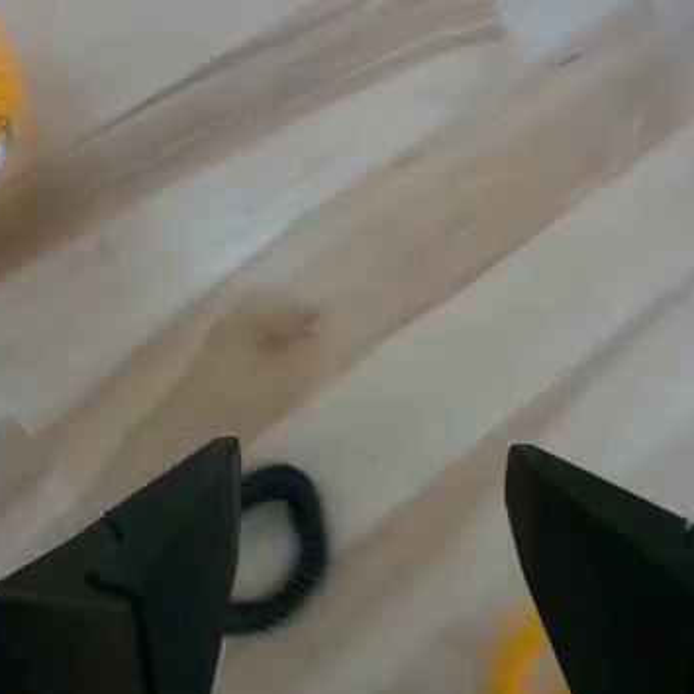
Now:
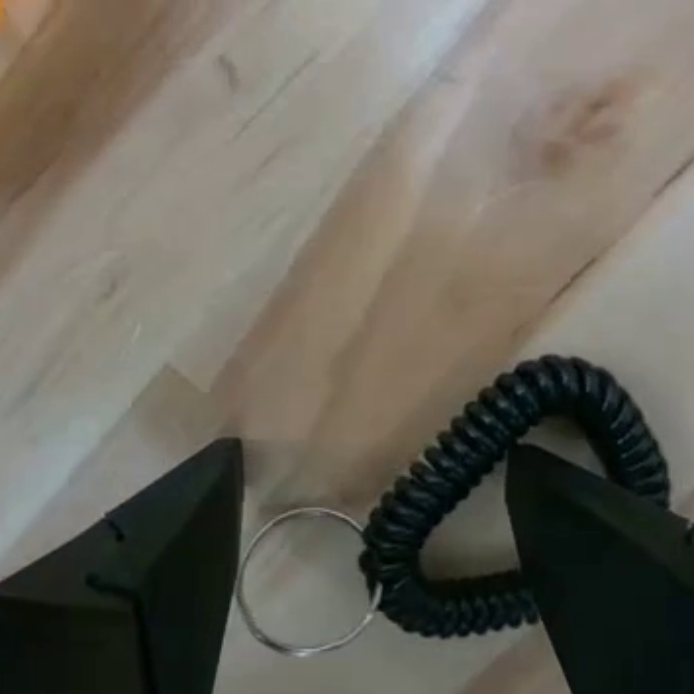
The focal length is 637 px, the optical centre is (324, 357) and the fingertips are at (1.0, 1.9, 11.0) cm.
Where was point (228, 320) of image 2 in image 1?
[62, 395]
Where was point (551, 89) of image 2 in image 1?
[285, 304]
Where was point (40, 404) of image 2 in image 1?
out of view
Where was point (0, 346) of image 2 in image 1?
out of view
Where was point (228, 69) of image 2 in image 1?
[105, 249]
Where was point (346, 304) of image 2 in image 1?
[143, 400]
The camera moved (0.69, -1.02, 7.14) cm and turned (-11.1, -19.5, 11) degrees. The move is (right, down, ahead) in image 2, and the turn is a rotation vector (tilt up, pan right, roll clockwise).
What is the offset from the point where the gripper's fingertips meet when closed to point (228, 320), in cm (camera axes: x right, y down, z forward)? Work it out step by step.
Same point in image 1: (62, 395)
Lens distortion: small
Without the rotation = (62, 395) rotated by (11.1, 19.5, -11) degrees = (291, 298)
Disparity in x = 291 − 228 = 63 px
Pixels from centre = 291 − 324 = -33 px
Depth = (focal length × move right − pixels from centre × move ahead) ÷ disparity = (637 × 0.69 − (-33) × 7.14) ÷ 63 = (439.53 − (-235.62)) ÷ 63 = 675.15 ÷ 63 = 10.7 cm
Right of the camera = (x − centre x) × depth ÷ focal length = (228 − 324) × 10.7 ÷ 637 = -1.6 cm
Down from the camera = (y − centre y) × depth ÷ focal length = (320 − 357) × 10.7 ÷ 637 = -0.6 cm
Offset = (right, down, depth) − fingertips = (-1.6, -0.6, 10.7) − (1.0, 1.9, 11.0) = (-2.6, -2.5, -0.3) cm
Between the fingers? no
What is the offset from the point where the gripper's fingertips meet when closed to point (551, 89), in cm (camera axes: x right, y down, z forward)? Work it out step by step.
Same point in image 1: (285, 304)
Lens distortion: small
Without the rotation = (285, 304) rotated by (11.1, 19.5, -11) degrees = (486, 159)
Disparity in y = 159 − 89 = 70 px
Pixels from centre = 159 − 357 = -198 px
Depth = (focal length × move down − pixels from centre × move ahead) ÷ disparity = (637 × (-1.02) − (-198) × 7.14) ÷ 70 = (-649.74 − (-1413.72)) ÷ 70 = 763.98 ÷ 70 = 10.9 cm
Right of the camera = (x − centre x) × depth ÷ focal length = (551 − 324) × 10.9 ÷ 637 = 3.9 cm
Down from the camera = (y − centre y) × depth ÷ focal length = (89 − 357) × 10.9 ÷ 637 = -4.6 cm
Offset = (right, down, depth) − fingertips = (3.9, -4.6, 10.9) − (1.0, 1.9, 11.0) = (2.9, -6.5, -0.1) cm
Between the fingers? no
